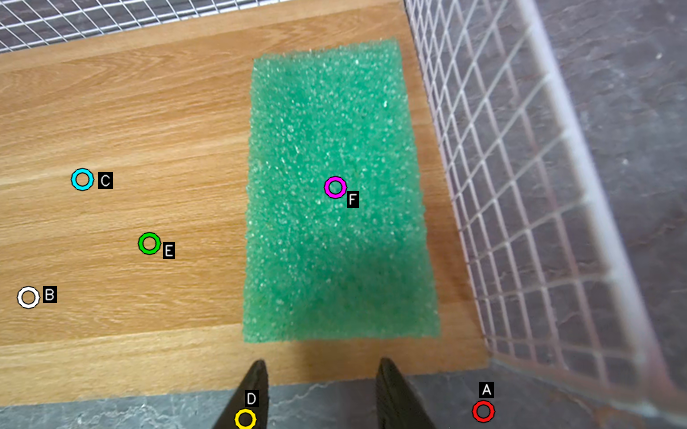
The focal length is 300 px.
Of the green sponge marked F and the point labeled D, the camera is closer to the point labeled D.
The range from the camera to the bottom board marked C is 14 centimeters.
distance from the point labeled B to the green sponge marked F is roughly 15 centimeters
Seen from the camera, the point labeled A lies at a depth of 12 centimeters.
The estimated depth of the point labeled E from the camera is 13 centimeters.
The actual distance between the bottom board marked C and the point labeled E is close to 5 centimeters.
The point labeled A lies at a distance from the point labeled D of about 10 centimeters.
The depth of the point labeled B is 13 centimeters.
